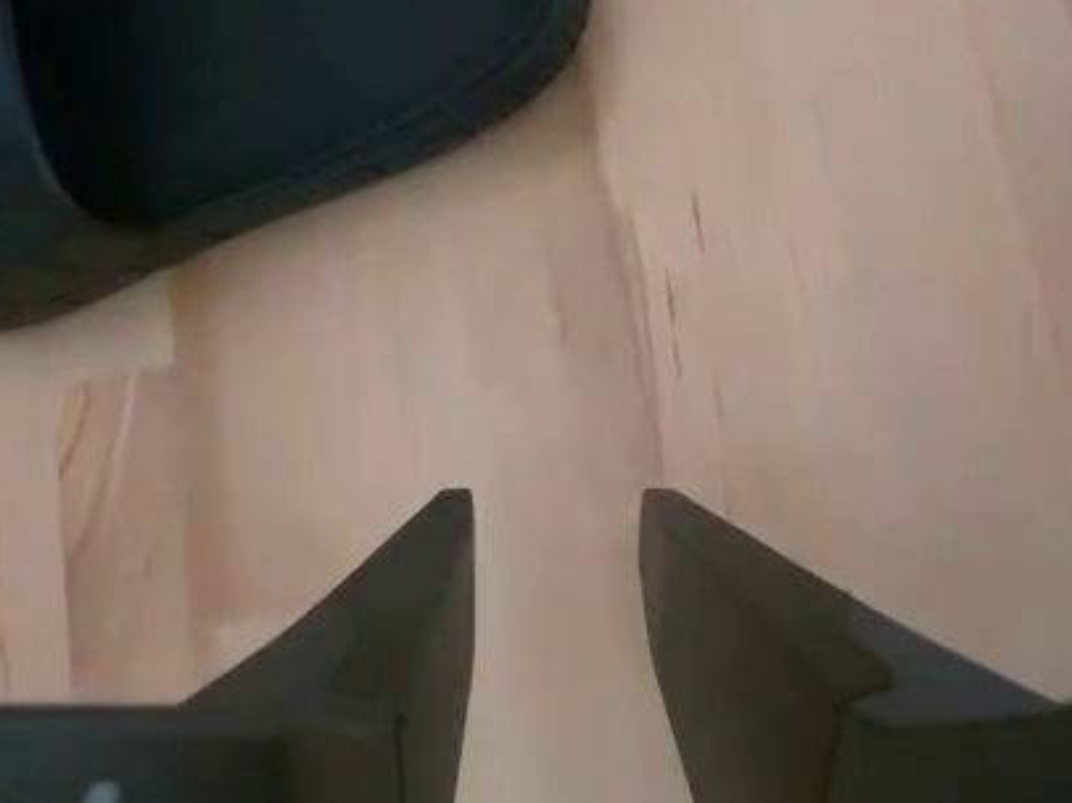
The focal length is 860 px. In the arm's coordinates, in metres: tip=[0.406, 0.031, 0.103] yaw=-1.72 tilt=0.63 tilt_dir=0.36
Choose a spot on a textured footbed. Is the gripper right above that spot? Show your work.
Textured footbed: pixel (278, 22)
Where the gripper would land: (677, 520)
Gap right in the image ≈ -0.097 m
Gap up in the image ≈ 0.133 m
Image right, in the arm's axes = (cos(yaw), sin(yaw)) = (cos(-1.72), sin(-1.72)) = (-0.149, -0.989)
Image up, in the arm's axes = (-sin(yaw), cos(yaw)) = (0.989, -0.149)
Move = gap right × image right + gap up × image up = -0.097 × (-0.149, -0.989) + 0.133 × (0.989, -0.149) = (0.146, 0.076) m
New position = tip + move = (0.406, 0.031) + (0.146, 0.076) = (0.552, 0.107) m
Length of the move = √(0.146² + 0.076²) = 0.165 m
Lined up (within 0.02 m)? 0.165 ≥ 0.02, so no
